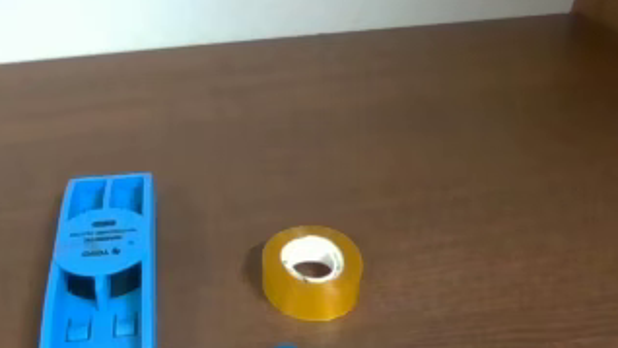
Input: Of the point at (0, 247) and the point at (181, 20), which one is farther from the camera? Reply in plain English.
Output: It would be the point at (181, 20).
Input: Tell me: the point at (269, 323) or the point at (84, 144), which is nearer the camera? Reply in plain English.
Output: The point at (269, 323) sits closer.
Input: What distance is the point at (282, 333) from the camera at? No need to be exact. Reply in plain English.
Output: 323 mm, roughly.
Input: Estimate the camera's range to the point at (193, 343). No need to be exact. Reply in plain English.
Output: Roughly 315 mm from the viewpoint.
